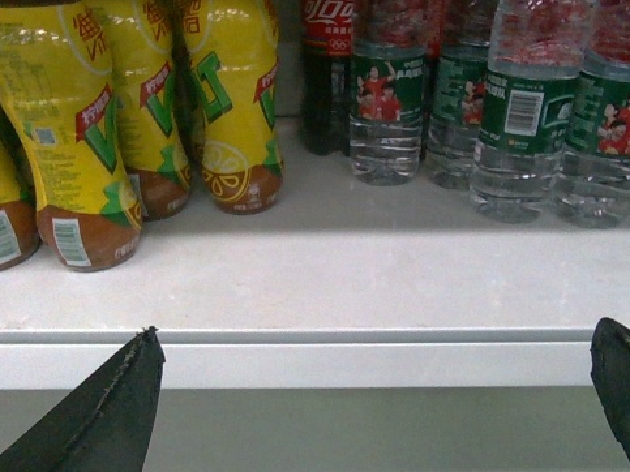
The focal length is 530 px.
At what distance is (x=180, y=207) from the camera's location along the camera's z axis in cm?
42.8

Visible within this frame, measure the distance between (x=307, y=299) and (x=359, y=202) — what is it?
0.456 feet

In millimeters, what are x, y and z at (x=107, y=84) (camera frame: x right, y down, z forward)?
(-125, -92, 315)

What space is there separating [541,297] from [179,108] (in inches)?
11.91

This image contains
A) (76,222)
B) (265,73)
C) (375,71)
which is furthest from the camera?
(375,71)

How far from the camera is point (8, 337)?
0.310m

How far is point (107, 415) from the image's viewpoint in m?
0.078

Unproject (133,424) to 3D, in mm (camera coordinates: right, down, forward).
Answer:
(-30, 31, 86)

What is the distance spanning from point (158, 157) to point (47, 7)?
0.134 m

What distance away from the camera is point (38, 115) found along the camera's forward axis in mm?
296

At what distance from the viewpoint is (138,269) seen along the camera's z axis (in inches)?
14.24

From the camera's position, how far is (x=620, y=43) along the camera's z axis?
1.096 feet

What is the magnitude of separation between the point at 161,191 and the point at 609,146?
333mm

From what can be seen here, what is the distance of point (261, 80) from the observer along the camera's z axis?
372 mm

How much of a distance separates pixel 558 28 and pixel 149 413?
0.351 meters

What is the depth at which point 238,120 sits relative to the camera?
0.381 meters

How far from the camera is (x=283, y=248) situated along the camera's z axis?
0.384 meters

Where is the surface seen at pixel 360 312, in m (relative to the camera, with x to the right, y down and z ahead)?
(0.028, 0.047, 0.320)

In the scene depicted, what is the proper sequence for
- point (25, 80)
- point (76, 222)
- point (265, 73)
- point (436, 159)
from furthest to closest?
point (436, 159)
point (265, 73)
point (76, 222)
point (25, 80)

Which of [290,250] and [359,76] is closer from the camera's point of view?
[290,250]

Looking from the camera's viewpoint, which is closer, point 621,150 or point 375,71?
point 621,150

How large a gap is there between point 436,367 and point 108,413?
0.253m

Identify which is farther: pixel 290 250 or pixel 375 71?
pixel 375 71
